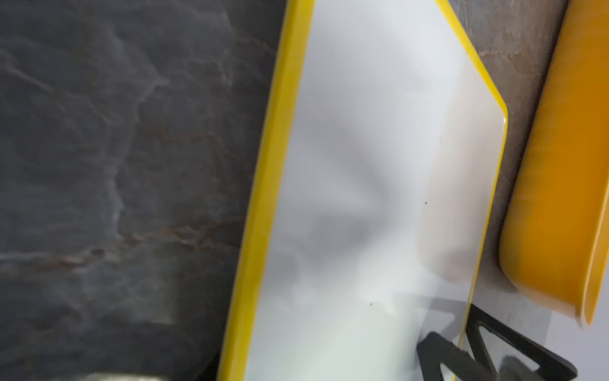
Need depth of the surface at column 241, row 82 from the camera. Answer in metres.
0.094 m
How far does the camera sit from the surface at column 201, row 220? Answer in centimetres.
9.3 cm
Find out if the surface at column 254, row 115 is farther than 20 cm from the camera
no
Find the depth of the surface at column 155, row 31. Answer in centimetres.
8.1 cm
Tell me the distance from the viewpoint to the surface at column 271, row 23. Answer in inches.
3.8 in
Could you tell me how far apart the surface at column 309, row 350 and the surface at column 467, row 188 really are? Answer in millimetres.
141 mm
